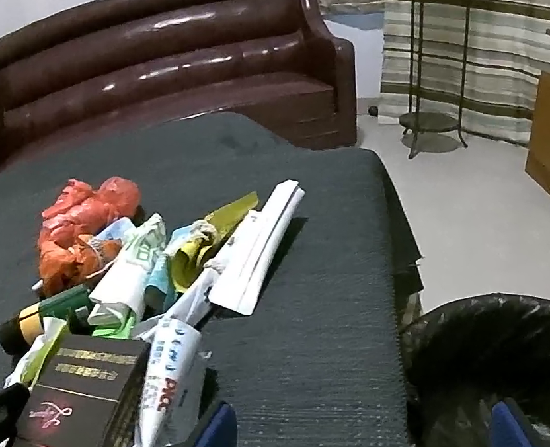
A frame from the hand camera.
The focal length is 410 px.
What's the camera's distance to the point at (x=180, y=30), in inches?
74.2 in
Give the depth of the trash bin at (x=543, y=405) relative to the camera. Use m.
0.281 m
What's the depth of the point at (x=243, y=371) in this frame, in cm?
15.7 cm
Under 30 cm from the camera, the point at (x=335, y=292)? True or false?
true
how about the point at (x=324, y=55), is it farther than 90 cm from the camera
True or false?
true
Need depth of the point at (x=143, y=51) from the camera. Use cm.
189.2 cm
